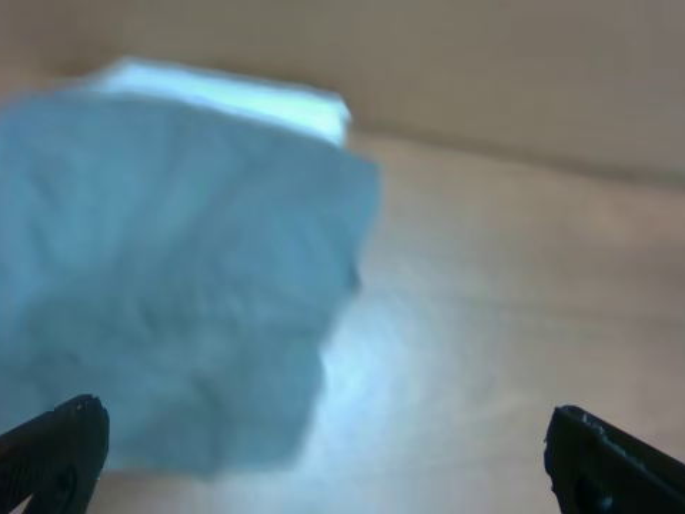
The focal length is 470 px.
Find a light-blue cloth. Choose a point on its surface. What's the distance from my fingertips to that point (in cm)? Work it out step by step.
Where the fingertips would meet: at (325, 422), depth ≈ 9.5 cm
Light-blue cloth: at (171, 219), depth ≈ 31.6 cm
Ahead = object depth − fingertip depth = 31.6 − 9.5 = 22.1 cm
Right of the fingertips ≈ -10.7 cm
Down from the fingertips ≈ -6.1 cm
Distance = √(ahead² + right² + down²) = √(22.1² + (-10.7)² + (-6.1)²) = 25.3 cm
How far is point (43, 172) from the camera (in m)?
0.300
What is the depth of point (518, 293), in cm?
47.3
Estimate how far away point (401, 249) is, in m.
0.459
